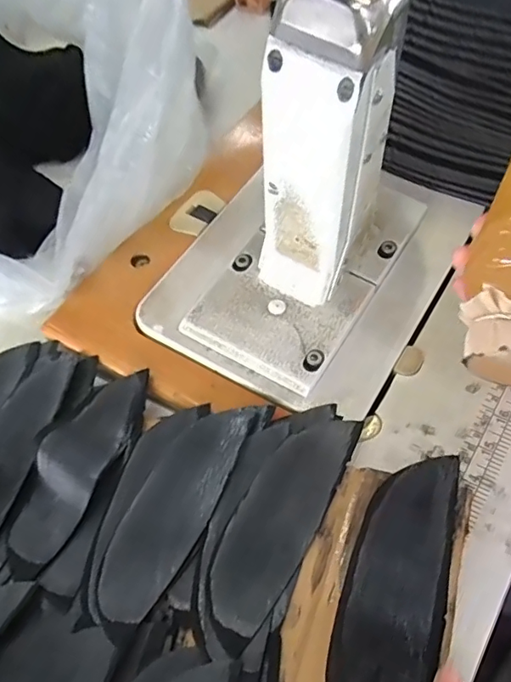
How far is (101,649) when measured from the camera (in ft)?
0.845

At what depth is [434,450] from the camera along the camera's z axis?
1.008 ft

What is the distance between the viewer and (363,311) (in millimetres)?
367

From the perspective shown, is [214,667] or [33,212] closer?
[214,667]

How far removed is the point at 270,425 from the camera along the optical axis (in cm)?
32.5

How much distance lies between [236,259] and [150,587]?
22.9 centimetres

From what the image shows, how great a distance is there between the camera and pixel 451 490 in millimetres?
263

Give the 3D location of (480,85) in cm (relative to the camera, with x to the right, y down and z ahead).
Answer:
(15.8, -17.3, 37.4)

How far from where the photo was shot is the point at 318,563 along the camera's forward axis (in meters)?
0.273

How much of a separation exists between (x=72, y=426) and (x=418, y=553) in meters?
0.222

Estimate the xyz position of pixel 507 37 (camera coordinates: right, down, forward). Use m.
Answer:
(0.167, -0.194, 0.356)

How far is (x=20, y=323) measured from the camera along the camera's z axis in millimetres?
413

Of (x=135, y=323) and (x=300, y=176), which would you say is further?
(x=135, y=323)

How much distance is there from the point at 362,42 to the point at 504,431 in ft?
0.733

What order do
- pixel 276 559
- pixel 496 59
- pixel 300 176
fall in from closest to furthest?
pixel 276 559, pixel 300 176, pixel 496 59

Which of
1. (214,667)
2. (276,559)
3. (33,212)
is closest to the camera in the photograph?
(214,667)

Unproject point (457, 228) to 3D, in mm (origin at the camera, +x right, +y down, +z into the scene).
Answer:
(165, -87, 419)

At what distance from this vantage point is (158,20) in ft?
1.355

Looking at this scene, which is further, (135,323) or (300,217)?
(135,323)

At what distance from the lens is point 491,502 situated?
280 mm

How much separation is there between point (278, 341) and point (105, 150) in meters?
0.189

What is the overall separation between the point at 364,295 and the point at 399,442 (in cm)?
11.2

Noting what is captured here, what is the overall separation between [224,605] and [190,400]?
0.135 m
